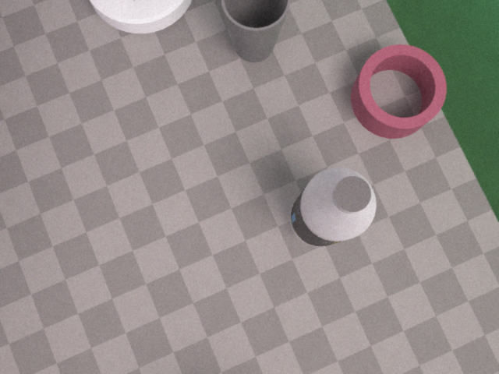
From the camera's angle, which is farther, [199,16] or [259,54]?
[199,16]

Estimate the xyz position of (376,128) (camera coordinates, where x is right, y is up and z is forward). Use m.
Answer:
(0.152, 0.070, 0.637)

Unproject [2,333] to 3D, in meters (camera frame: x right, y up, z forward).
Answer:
(-0.285, -0.170, 0.619)

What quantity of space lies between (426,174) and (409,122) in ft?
0.255

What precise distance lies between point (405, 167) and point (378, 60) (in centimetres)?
13.3

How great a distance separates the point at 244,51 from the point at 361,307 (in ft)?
1.089

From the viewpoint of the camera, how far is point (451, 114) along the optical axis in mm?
1037

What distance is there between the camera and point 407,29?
3.494 ft

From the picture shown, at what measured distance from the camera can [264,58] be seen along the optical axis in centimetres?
67.0

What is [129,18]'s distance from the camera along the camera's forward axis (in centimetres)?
64.4

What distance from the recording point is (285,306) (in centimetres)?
62.7

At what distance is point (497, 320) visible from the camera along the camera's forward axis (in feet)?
2.059

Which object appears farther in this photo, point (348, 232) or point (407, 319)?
point (407, 319)

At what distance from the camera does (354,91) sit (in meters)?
0.647

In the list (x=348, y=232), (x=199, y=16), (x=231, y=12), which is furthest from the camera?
(x=199, y=16)

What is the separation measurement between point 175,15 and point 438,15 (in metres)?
0.508

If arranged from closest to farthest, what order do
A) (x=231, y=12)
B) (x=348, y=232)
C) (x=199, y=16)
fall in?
(x=348, y=232) → (x=231, y=12) → (x=199, y=16)

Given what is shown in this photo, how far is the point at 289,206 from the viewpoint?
0.646 metres

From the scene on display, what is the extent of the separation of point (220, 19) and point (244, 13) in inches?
1.85

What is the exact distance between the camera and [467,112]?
38.39 inches

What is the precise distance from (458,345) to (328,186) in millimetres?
294

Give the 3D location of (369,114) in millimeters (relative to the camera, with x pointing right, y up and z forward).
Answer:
(139, 83, 619)
